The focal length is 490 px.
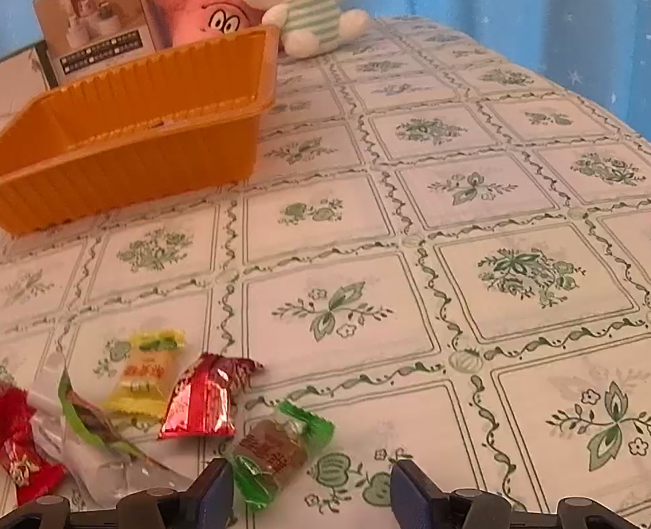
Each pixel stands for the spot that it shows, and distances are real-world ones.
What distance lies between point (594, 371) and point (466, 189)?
14.9 cm

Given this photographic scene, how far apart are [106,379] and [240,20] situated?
50.0cm

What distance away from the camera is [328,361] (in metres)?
0.211

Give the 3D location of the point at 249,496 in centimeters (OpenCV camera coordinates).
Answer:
(-2.6, 7.9, 15.8)

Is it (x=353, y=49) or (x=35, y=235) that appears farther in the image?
(x=353, y=49)

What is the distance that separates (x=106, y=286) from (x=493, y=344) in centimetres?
22.0

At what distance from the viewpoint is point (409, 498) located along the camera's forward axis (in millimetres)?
105

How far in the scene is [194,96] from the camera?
18.46 inches

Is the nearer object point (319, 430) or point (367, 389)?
point (319, 430)

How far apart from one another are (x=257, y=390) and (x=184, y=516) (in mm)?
120

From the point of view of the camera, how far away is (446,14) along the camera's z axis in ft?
2.553

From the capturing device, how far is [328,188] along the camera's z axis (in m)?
0.324

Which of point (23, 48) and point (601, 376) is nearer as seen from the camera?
point (601, 376)

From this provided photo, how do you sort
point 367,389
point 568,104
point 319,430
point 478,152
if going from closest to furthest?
1. point 319,430
2. point 367,389
3. point 478,152
4. point 568,104

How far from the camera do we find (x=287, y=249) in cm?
27.8

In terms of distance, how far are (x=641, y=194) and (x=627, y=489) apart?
207mm

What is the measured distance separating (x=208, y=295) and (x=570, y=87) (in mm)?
812

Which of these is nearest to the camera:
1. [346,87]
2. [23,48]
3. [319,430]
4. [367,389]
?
[319,430]

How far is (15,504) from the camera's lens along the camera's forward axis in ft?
0.568

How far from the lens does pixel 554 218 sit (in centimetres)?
26.7

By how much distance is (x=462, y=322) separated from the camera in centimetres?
21.6

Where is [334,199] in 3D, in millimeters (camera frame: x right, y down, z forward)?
(5, -41, 311)

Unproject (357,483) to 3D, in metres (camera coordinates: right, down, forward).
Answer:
(0.012, 0.076, 0.164)
